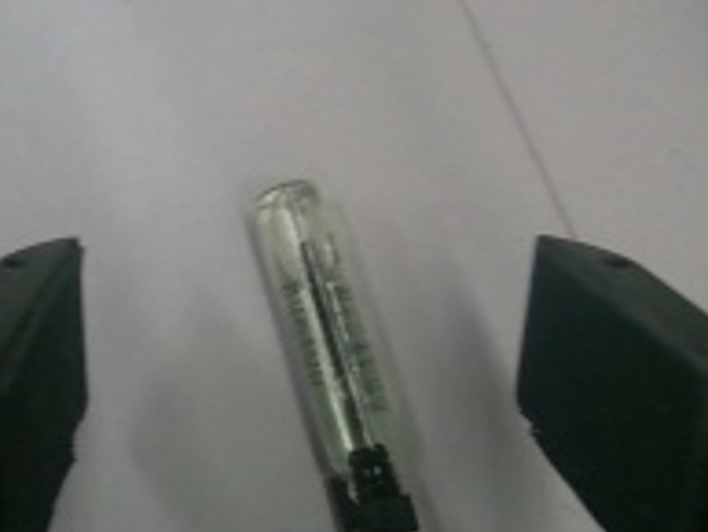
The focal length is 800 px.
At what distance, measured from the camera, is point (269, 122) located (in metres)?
0.131

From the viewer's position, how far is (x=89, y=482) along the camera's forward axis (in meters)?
0.112

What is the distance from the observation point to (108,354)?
0.117 m

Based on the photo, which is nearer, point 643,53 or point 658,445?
point 658,445

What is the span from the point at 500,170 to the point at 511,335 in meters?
0.027

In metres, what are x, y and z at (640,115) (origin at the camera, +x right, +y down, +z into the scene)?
(0.046, -0.025, 0.139)

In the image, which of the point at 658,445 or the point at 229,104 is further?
the point at 229,104

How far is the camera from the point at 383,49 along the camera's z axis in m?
0.137

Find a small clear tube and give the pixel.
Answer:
(331, 350)

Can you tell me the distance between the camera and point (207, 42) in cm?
13.3

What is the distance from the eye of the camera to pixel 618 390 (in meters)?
0.081

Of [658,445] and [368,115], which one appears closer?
[658,445]

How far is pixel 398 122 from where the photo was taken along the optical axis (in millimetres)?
133

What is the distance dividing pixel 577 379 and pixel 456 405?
0.036 meters

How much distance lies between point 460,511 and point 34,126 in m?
0.089

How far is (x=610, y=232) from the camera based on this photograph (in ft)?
0.434

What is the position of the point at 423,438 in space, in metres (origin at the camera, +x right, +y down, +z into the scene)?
(0.010, 0.025, 0.120)
